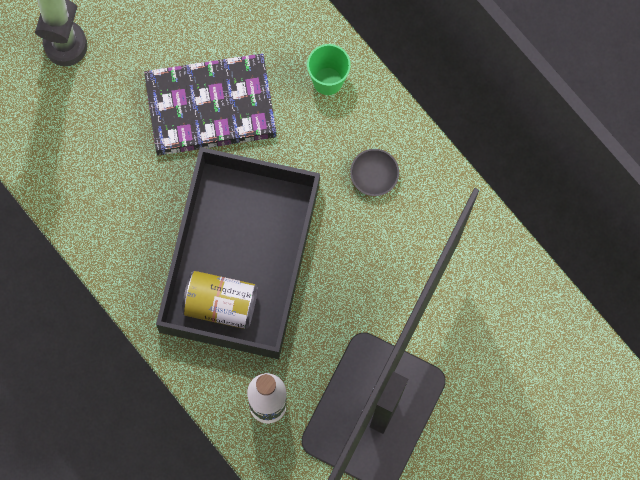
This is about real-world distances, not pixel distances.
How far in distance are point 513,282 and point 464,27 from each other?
443 mm

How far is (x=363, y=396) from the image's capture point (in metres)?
2.989

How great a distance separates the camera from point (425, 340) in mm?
3021

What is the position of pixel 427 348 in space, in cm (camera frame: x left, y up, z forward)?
(-17.5, -17.6, 301.8)

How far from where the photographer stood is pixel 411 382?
9.826 ft

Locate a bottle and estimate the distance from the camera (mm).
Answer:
(267, 398), 2809 mm

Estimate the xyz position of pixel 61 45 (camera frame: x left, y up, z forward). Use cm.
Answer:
(42.5, 32.0, 305.2)

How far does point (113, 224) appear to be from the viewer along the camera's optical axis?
305.6 centimetres

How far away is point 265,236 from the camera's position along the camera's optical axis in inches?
120.16

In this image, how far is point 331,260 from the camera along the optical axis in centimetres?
304.8

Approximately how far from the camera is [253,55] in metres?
3.089

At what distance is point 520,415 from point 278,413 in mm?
398

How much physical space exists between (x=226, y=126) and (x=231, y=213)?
0.144 metres

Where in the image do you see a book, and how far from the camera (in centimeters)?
[210,104], 306.9 centimeters

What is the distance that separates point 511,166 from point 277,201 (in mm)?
584

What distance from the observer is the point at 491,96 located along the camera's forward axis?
3.266 metres
